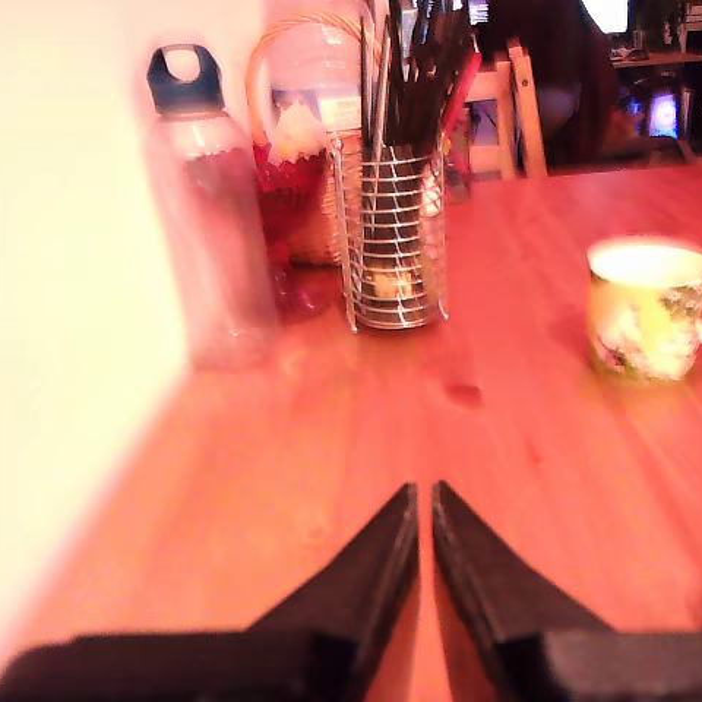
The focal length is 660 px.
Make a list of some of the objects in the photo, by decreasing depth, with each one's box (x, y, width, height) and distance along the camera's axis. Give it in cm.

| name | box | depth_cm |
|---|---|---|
| wire mesh utensil holder | [332, 140, 116, 192] | 50.3 |
| pencil | [371, 18, 19, 146] | 48.5 |
| clear water bottle | [148, 44, 130, 326] | 47.6 |
| blue bottle cap | [148, 44, 76, 70] | 45.5 |

